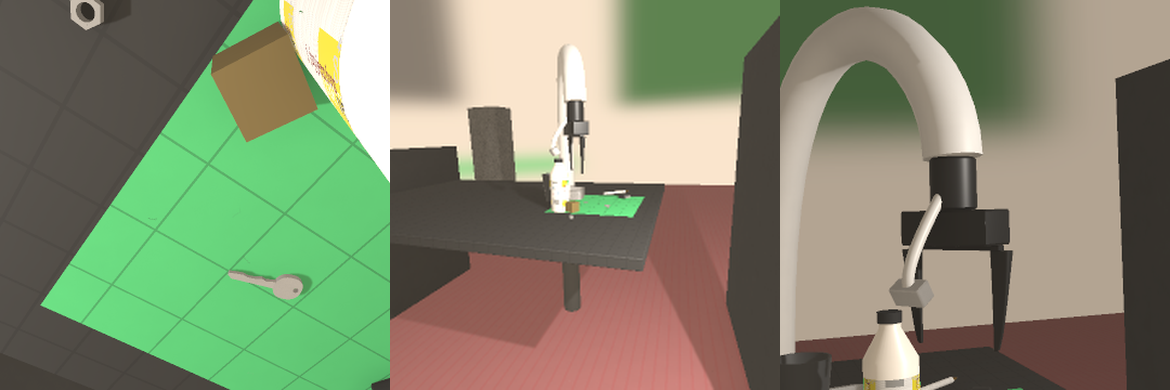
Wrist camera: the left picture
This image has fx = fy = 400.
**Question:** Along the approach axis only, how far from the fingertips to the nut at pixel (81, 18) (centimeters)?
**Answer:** Roughly 13.5 centimeters

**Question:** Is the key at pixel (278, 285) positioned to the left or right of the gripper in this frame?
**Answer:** Right

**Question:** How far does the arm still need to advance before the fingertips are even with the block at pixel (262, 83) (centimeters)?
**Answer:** Roughly 10.5 centimeters

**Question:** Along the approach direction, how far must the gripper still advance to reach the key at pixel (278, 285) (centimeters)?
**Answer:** Roughly 13.4 centimeters

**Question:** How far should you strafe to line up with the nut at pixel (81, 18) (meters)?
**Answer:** 0.055 meters left

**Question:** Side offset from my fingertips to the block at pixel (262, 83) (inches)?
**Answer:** 0.9 inches right

